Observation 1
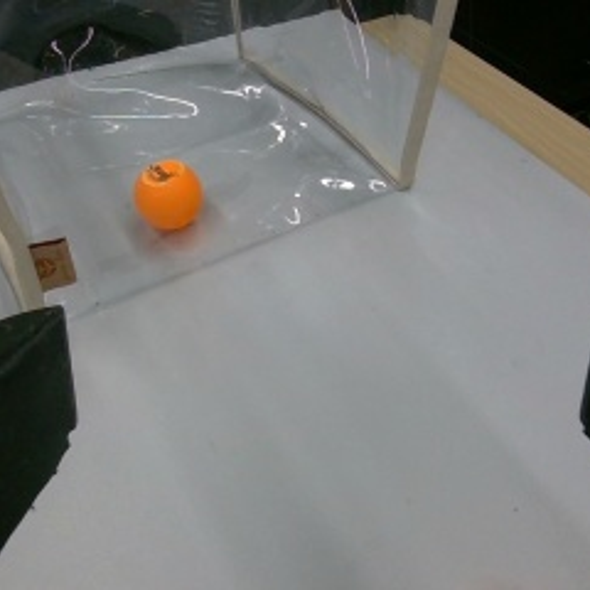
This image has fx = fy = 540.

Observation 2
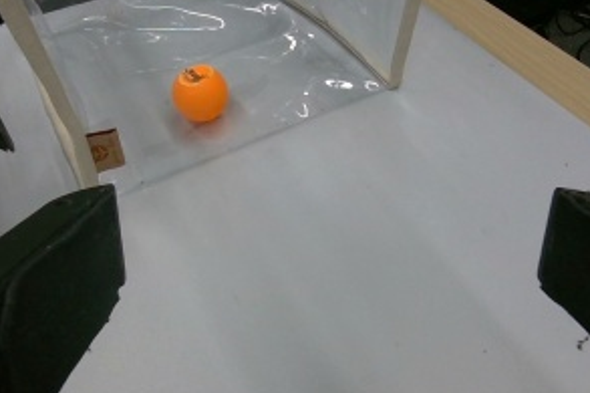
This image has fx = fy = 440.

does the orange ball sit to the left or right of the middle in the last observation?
left

